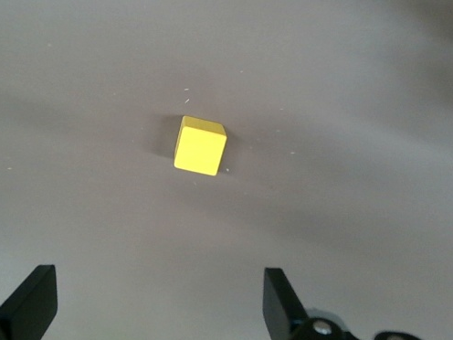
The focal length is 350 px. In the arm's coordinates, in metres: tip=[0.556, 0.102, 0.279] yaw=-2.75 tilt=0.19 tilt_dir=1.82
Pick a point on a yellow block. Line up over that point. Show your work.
Yellow block: at (199, 146)
Going straight down, the gripper lands at: (180, 137)
Error right in the picture ≈ 0.021 m
Error up in the picture ≈ -0.010 m
Picture right, in the arm's axes = (cos(yaw), sin(yaw)) = (cos(-2.75), sin(-2.75)) = (-0.924, -0.382)
Picture up, in the arm's axes = (-sin(yaw), cos(yaw)) = (0.382, -0.924)
Move = error right × picture right + error up × picture up = 0.021 × (-0.924, -0.382) + (-0.010) × (0.382, -0.924) = (-0.023, 0.001) m
Goal = tip + move = (0.556, 0.102) + (-0.023, 0.001) = (0.533, 0.103) m
Length of the move = √((-0.023)² + 0.001²) = 0.023 m
Lined up before the move (within 0.02 m)? 0.023 ≥ 0.02, so no
